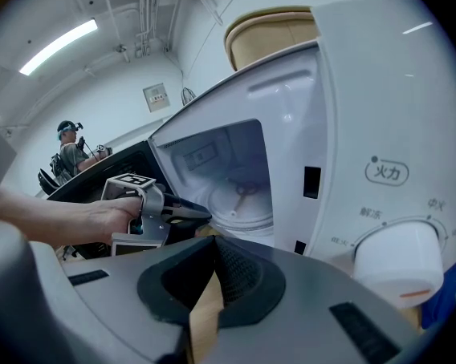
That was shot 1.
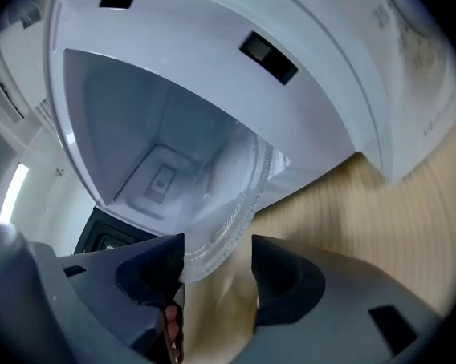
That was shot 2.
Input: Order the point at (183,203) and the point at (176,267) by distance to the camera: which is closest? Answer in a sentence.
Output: The point at (176,267) is closer to the camera.
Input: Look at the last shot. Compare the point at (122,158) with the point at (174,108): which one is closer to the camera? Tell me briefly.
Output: The point at (122,158).
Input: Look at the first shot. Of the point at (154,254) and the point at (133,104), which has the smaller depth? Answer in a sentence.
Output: Pretty sure it's the point at (154,254).
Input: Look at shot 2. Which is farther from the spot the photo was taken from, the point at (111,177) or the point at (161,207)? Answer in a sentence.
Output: I think the point at (161,207).
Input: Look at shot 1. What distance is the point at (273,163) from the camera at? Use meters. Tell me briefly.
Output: 0.083 m, roughly.
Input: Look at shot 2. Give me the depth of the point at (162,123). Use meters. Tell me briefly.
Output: Roughly 0.284 m.
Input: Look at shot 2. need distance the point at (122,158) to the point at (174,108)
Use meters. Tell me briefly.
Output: Approximately 0.178 m.
